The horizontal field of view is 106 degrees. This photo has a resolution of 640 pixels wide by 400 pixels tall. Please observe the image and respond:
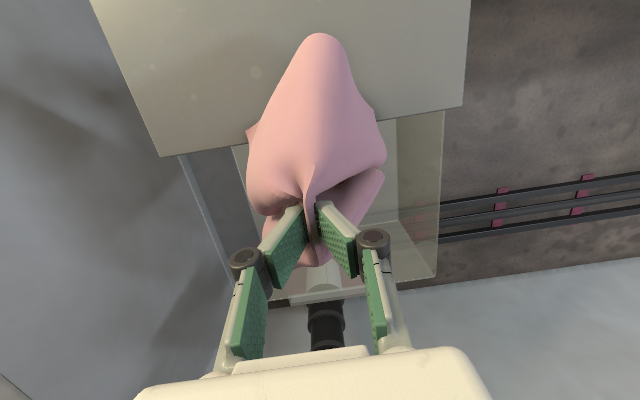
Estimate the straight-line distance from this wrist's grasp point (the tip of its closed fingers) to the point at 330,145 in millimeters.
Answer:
53

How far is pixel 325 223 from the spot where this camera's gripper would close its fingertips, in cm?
2.2

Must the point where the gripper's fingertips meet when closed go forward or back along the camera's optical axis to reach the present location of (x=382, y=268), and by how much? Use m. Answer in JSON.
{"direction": "back", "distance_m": 0.053}

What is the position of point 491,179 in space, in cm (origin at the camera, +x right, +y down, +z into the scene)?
(91.5, -10.9, 130.1)

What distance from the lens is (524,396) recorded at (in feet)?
3.370

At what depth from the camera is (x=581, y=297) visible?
137.9cm

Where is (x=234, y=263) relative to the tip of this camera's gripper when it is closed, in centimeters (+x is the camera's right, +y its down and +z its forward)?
(-3.5, 1.3, -4.4)

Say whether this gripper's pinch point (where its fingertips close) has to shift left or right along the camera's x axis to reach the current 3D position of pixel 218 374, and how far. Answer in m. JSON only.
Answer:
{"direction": "left", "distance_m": 0.024}

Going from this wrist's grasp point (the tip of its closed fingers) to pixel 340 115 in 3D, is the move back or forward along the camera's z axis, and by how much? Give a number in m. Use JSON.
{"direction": "forward", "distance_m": 0.027}

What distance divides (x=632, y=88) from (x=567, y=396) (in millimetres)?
1399

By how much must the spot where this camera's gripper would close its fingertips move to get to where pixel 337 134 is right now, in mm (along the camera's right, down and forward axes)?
(17, -62, 14)

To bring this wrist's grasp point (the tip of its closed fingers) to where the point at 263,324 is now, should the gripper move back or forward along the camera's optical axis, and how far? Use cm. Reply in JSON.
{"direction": "back", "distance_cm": 5.1}

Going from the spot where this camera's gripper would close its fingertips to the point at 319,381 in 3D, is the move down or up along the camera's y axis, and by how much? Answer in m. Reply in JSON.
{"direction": "down", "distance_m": 0.022}

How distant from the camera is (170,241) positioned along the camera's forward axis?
98.4cm

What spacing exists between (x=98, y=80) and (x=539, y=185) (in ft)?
6.544

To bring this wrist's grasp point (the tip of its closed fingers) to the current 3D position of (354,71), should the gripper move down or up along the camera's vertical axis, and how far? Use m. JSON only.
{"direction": "up", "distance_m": 0.164}

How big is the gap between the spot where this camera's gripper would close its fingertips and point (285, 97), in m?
0.108

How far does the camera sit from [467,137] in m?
1.202

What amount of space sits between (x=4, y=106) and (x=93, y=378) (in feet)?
2.192

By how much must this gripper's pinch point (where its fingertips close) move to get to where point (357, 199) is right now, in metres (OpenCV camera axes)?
(0.037, -0.017, 0.051)
